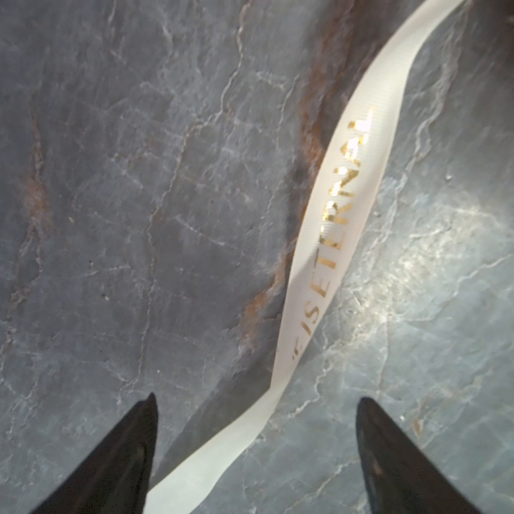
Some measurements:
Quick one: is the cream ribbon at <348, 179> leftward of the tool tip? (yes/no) No.
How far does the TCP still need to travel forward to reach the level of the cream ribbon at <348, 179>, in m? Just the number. 0.041
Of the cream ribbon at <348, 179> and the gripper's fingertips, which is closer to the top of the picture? The cream ribbon at <348, 179>.
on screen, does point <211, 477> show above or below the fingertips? Below.
